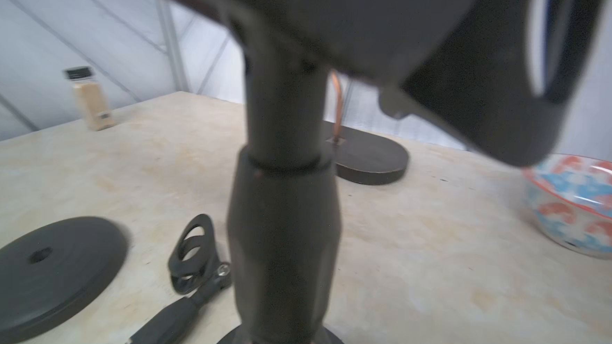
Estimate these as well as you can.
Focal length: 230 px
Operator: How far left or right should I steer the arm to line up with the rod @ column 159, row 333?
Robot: left by 7.8cm
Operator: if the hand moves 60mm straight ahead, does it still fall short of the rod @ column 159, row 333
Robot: no
